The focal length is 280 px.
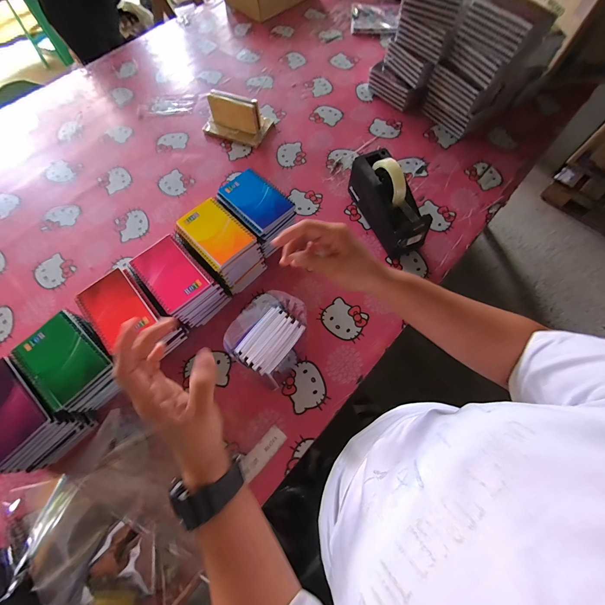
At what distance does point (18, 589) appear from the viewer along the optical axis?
14.34 inches

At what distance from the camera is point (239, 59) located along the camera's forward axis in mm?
872

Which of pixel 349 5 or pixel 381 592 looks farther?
pixel 349 5

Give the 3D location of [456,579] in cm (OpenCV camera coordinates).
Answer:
(9.0, 16.2, 16.6)

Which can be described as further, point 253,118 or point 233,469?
point 253,118

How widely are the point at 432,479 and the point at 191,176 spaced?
2.436 feet

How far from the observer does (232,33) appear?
0.927 m

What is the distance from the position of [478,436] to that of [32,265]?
2.677ft

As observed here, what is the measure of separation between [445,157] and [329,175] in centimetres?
28.8

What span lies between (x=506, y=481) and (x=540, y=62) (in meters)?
0.964

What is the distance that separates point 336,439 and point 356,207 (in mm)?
954

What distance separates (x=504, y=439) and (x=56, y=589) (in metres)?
0.555

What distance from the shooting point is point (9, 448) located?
1.208ft

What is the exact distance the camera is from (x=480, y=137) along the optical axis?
0.699m

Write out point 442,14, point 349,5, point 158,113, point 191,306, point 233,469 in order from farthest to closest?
point 349,5
point 158,113
point 442,14
point 191,306
point 233,469

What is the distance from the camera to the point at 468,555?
0.171 m

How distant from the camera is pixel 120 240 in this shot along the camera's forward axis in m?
0.613

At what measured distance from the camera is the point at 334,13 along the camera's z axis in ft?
3.204

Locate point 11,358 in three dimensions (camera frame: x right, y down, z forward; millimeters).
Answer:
(-435, 84, 423)

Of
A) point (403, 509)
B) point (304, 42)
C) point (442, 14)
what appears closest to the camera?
point (403, 509)

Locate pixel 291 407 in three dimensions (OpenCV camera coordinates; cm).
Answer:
(-2.0, 17.9, 48.1)

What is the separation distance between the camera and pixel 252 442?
1.514ft
